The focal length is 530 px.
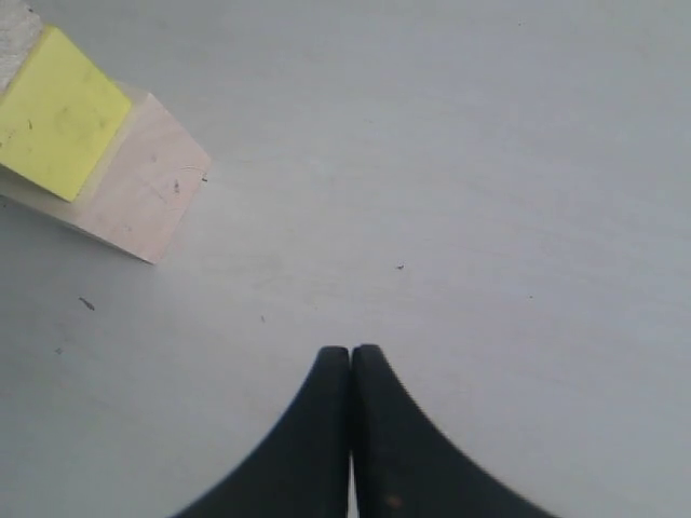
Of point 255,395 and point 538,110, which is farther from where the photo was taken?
point 538,110

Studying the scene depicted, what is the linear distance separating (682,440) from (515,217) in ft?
0.444

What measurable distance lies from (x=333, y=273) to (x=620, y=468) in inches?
6.89

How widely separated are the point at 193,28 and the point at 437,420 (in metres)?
0.315

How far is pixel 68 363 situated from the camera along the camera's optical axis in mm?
328

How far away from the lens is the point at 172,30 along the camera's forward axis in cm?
39.4

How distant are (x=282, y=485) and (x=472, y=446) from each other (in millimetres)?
231

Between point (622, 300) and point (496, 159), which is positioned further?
point (496, 159)

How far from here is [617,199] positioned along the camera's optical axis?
0.298 metres

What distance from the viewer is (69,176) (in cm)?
25.9

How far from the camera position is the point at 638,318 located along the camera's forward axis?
0.277 m

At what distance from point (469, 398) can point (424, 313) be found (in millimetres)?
50

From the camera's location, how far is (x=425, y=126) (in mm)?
333

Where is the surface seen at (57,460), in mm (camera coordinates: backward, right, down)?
(-311, -165, 129)

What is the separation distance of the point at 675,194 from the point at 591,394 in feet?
0.390

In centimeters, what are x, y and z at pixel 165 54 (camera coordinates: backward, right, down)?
(-38.9, -12.9, -13.3)

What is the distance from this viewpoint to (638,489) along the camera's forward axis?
254 mm

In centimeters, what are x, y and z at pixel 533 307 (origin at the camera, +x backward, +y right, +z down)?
(-28.8, 10.3, 3.8)

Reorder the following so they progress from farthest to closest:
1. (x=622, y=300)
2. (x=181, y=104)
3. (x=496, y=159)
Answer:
(x=181, y=104)
(x=496, y=159)
(x=622, y=300)

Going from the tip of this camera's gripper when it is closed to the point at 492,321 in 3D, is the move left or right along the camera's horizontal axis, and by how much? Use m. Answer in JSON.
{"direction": "right", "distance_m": 0.079}

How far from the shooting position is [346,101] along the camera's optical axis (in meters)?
0.349

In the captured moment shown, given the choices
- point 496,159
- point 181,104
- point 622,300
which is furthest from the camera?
point 181,104

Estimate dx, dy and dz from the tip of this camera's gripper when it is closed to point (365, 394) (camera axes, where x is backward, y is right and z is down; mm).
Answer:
(27, 2, -6)

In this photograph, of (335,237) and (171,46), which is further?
(171,46)

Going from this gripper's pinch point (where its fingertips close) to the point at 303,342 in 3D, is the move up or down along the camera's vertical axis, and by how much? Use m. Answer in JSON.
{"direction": "down", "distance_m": 0.027}

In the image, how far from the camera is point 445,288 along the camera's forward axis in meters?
0.300

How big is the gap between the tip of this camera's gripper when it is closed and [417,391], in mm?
176
